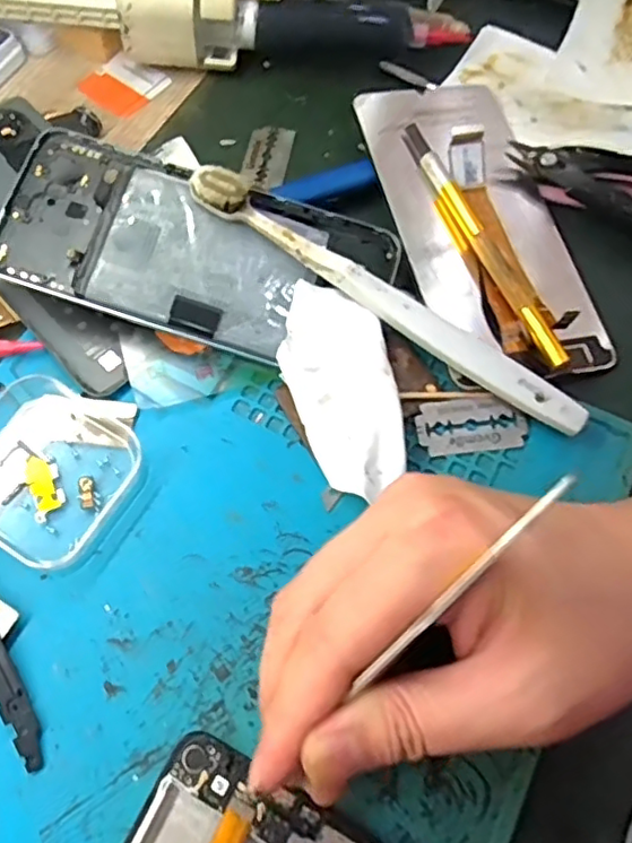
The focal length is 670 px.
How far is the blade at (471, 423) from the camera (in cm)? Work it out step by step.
Endpoints: (416, 433), (528, 422)
Actual size ≈ 4.5 cm
Apparent size = sqrt((528 - 416)^2 + (433 - 422)^2) = 113 px
Depth = focal length * actual size / apparent size = 670 * 4.5 / 113 = 26.7 cm
